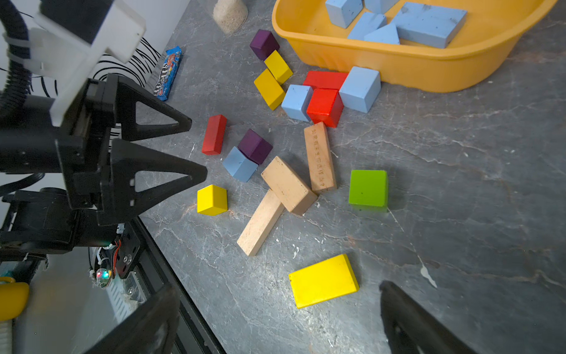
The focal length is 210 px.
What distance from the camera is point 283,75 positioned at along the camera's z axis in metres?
0.298

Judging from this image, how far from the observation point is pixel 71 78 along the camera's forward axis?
0.135m

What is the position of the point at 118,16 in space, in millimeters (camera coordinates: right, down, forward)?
(-104, -95, 127)

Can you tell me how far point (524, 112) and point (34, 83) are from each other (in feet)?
2.721

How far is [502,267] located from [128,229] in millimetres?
508

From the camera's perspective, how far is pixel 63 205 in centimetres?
32.6

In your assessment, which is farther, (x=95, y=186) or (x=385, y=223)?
(x=385, y=223)

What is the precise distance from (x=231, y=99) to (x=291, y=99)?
0.148 m

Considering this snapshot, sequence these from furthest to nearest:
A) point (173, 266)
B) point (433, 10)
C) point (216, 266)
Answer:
point (173, 266) → point (216, 266) → point (433, 10)

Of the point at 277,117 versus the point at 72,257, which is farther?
the point at 72,257

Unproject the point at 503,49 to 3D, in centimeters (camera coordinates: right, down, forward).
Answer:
(15.6, -8.4, 15.0)

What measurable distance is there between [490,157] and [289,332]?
9.20 inches

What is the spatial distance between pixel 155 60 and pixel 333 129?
24.63 inches

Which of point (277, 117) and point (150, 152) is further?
point (277, 117)

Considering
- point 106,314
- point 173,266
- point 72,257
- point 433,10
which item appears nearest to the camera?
point 433,10

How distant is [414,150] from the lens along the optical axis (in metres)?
0.202

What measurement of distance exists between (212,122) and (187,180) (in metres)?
0.174

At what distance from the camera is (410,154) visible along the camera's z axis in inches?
7.99

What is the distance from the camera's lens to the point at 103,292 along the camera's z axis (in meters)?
0.383

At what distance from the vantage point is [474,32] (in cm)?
20.0

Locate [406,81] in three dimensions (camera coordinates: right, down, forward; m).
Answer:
(0.118, -0.086, 0.202)

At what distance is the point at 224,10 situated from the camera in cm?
37.2

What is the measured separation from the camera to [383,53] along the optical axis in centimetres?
18.0
